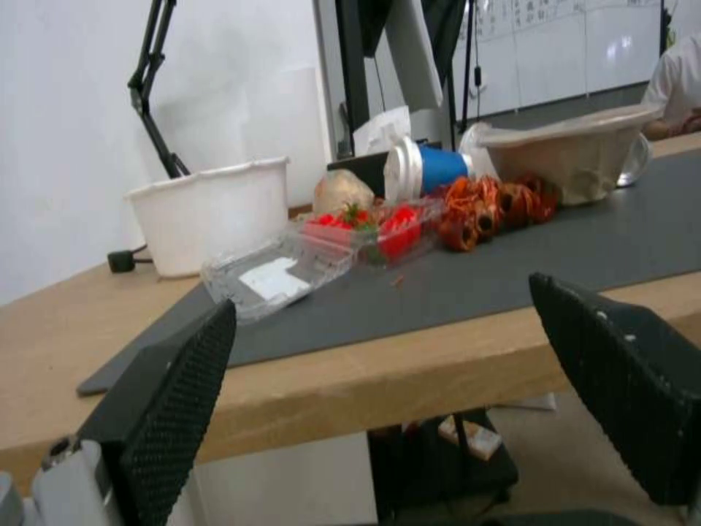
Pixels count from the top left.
Q1. How far does the point at (509, 321) lie from the point of view of this shot? Use a full sentence.
A1. From the lens, the point at (509, 321) is about 19.2 centimeters away.

Q2. Guess how far the point at (410, 307) is from the lens. Use a full sentence.
A2. The camera sees the point at (410, 307) at a depth of 23.1 centimeters.

Q3. Estimate the real-world distance between the point at (403, 245) and the point at (153, 373). Use a full sentence.
A3. The segment joining the point at (403, 245) and the point at (153, 373) has a length of 24.5 centimeters.

Q4. Relative to the camera, is the point at (644, 229) farther off than the point at (153, 373)? Answer yes or no.
A4. yes

Q5. So how far away from us is the point at (634, 491) in this picture? Use a full sentence.
A5. Measured from the camera, the point at (634, 491) is 100.3 centimeters away.

Q6. Distance of the point at (410, 307) relative to the point at (644, 229)? Use a full sentence.
A6. The straight-line distance between the point at (644, 229) and the point at (410, 307) is 19.8 centimeters.

